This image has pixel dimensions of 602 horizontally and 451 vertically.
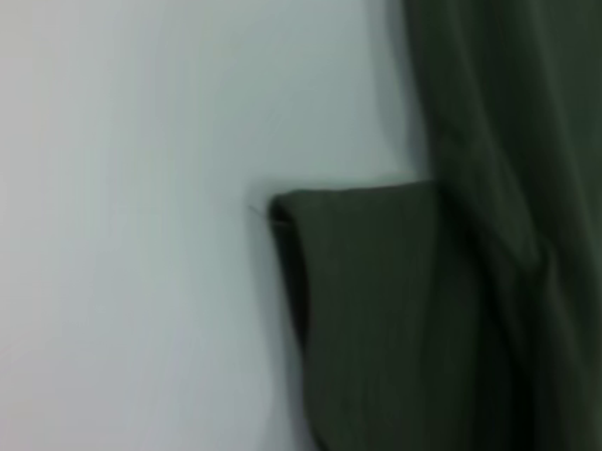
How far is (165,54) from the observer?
8.15 inches

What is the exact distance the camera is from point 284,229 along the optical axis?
213 millimetres

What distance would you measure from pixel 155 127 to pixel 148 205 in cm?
2.0

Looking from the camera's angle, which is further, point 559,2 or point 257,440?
point 559,2

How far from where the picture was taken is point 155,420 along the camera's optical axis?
0.175m

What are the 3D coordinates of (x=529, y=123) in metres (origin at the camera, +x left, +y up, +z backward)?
(-0.074, 0.033, -0.280)

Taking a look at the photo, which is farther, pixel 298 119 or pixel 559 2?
pixel 559 2

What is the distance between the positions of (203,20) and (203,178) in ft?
0.144

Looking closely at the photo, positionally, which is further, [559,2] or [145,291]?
[559,2]

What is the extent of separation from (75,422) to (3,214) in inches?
1.68

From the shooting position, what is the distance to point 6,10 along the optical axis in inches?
7.23

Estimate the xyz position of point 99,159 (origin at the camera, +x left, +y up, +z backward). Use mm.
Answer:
(44, 14, -186)

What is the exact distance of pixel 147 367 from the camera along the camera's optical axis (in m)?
0.178

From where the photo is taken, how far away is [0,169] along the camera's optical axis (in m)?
0.171

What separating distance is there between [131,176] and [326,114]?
6.7cm

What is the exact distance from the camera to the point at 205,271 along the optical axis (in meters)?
0.194

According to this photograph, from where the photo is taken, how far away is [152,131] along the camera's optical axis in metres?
0.197
